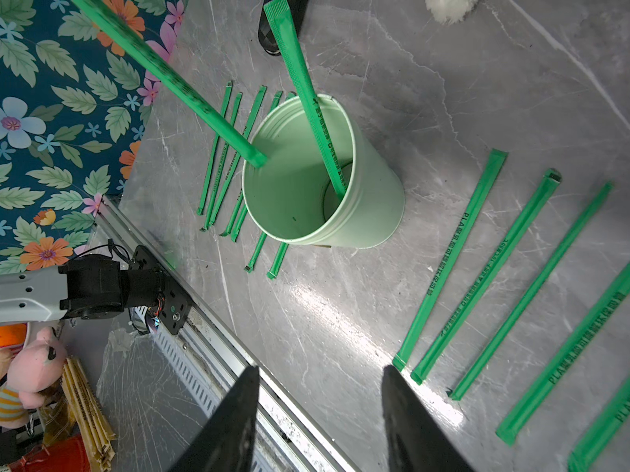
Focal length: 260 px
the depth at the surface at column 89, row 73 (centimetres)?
53.8 cm
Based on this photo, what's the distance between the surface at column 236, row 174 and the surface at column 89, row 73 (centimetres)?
41.6 cm
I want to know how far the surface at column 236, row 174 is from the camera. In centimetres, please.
44.3 cm
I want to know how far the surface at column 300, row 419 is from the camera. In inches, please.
13.9 in
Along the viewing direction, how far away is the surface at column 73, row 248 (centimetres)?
67.5 cm
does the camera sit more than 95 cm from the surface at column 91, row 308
no
